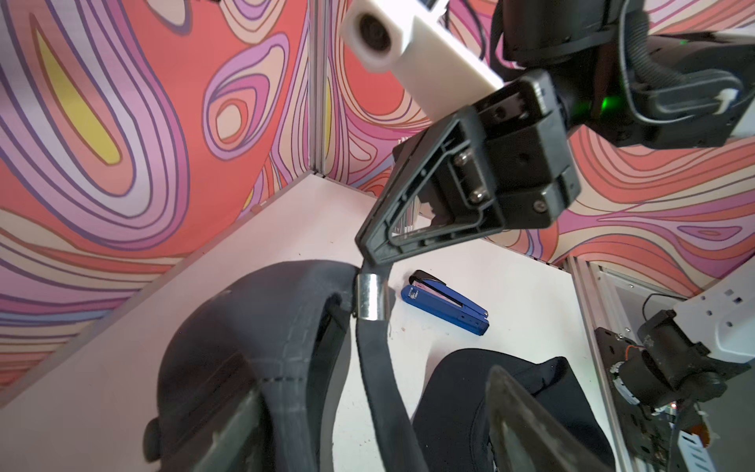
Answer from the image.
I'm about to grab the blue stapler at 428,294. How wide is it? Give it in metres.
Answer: 0.051 m
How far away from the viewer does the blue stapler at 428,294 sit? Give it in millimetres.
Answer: 467 mm
